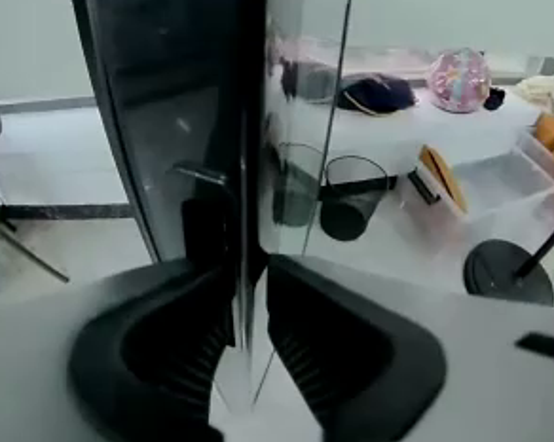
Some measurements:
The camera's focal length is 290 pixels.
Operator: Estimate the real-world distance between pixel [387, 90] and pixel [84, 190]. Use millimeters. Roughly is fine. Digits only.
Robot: 1225
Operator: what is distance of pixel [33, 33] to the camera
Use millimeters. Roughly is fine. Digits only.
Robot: 614
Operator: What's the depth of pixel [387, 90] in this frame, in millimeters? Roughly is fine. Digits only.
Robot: 976
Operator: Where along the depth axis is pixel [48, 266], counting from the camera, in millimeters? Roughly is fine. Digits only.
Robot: 835
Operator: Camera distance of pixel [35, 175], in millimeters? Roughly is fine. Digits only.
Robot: 853
